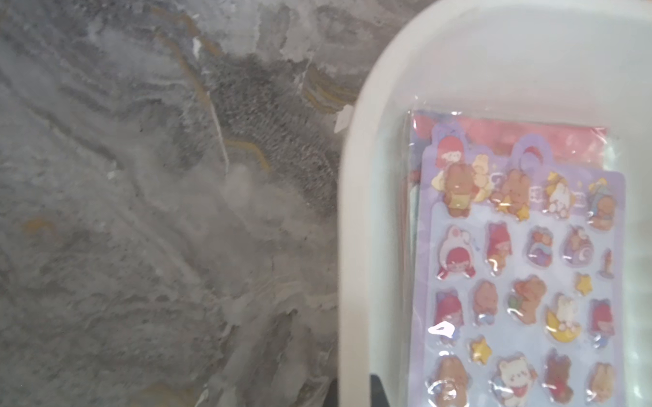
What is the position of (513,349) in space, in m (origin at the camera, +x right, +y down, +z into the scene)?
(0.072, 0.053, 0.118)

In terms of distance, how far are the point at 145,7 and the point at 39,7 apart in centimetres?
3.3

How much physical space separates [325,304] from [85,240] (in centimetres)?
8.6

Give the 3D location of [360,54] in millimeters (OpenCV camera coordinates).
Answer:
(15, -59, 136)

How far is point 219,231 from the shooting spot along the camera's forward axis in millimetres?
125

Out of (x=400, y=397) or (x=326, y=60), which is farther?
(x=326, y=60)

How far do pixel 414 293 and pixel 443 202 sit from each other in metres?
0.034

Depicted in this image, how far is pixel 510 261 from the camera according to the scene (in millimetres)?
121

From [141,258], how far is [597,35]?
15.9 centimetres

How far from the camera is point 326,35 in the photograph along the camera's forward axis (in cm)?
13.5

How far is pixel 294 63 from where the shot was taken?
0.436ft

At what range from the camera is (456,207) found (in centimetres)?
12.0

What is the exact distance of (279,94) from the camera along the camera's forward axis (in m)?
0.131

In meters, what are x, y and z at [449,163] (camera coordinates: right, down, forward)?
(0.048, -0.014, 0.121)

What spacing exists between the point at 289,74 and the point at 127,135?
0.205ft

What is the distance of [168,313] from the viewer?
12.0 cm

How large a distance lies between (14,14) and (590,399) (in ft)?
0.822

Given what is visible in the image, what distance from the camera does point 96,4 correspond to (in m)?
0.126

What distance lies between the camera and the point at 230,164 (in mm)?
127
